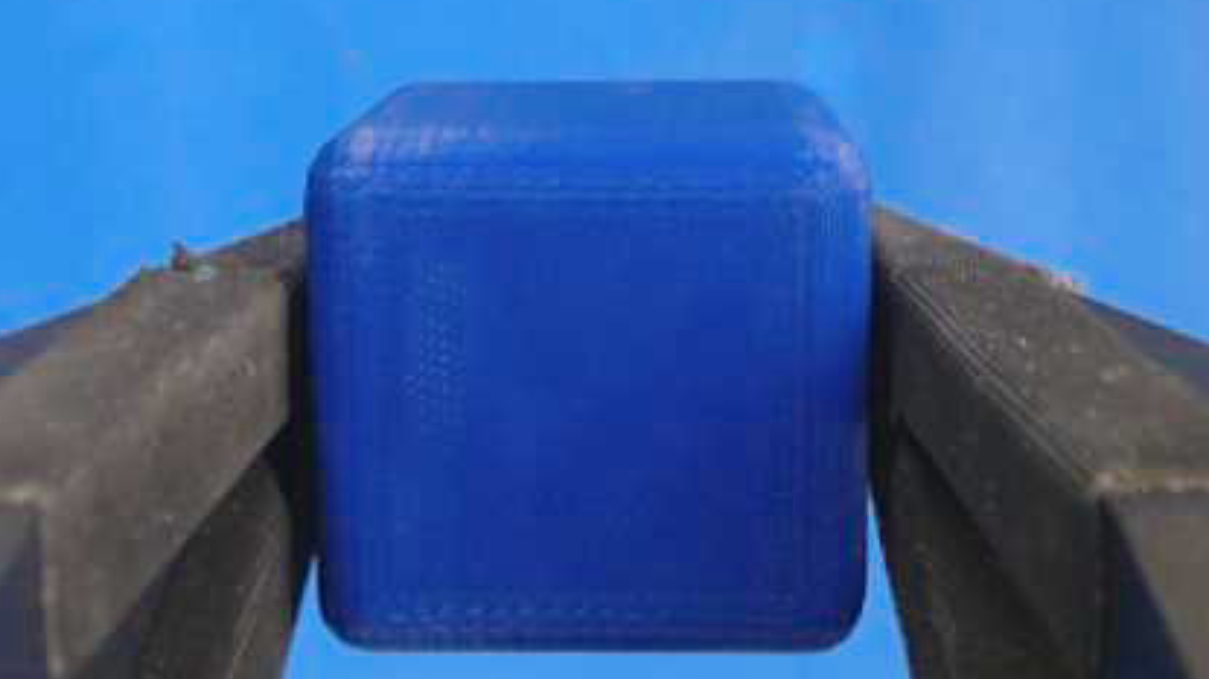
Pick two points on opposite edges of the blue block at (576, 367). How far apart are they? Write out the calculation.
Real span ~ 4.1 cm
Edge pixels: (313, 367), (866, 367)
Apparent span = 866 - 313 = 553 px
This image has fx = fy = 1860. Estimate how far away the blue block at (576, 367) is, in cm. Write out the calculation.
Distance = focal length * real span / apparent span = 1860 * 4.1 / 553 = 13.8 cm
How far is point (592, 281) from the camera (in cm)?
13.5
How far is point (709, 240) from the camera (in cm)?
13.5
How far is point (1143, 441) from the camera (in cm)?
10.1
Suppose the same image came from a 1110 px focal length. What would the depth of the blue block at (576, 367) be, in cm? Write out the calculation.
Distance = focal length * real span / apparent span = 1110 * 4.1 / 553 = 8.2 cm
